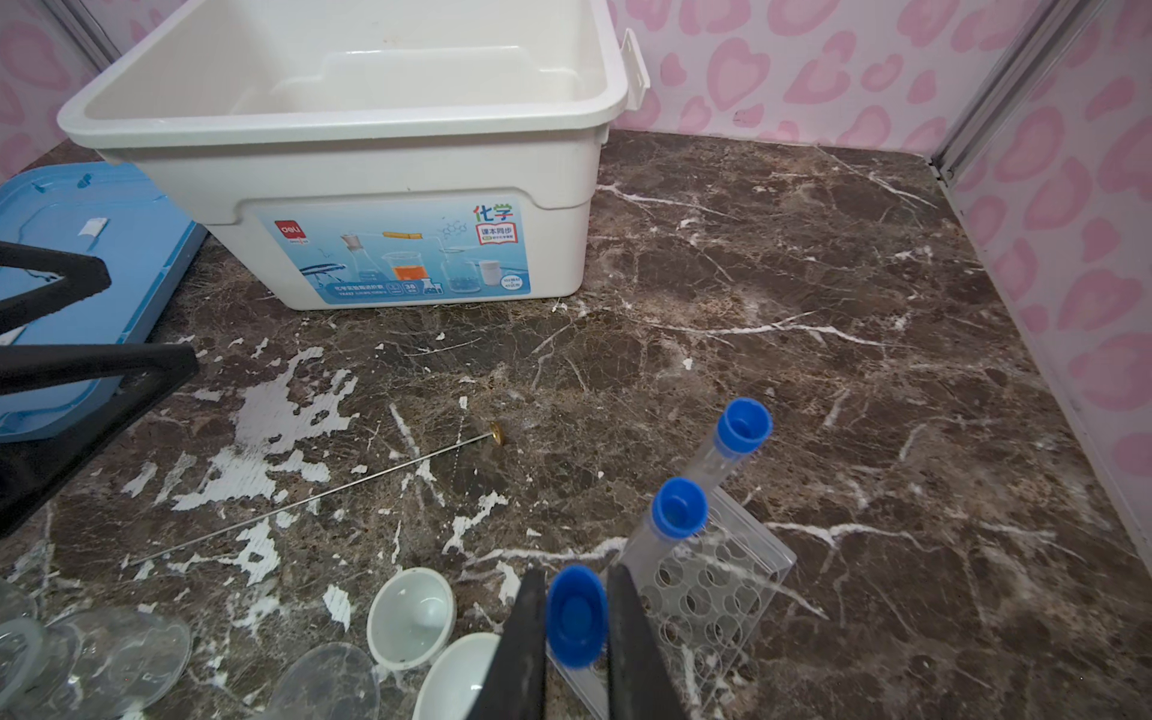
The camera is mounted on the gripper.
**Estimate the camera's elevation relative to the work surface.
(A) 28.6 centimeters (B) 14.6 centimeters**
(A)

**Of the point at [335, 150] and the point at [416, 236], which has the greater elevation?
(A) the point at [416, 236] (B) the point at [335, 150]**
(B)

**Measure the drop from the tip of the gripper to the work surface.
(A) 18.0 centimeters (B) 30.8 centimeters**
(A)

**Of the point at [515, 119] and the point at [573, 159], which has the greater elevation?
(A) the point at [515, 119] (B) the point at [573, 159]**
(A)

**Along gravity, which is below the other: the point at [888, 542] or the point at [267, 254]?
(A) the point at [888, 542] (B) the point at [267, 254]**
(A)

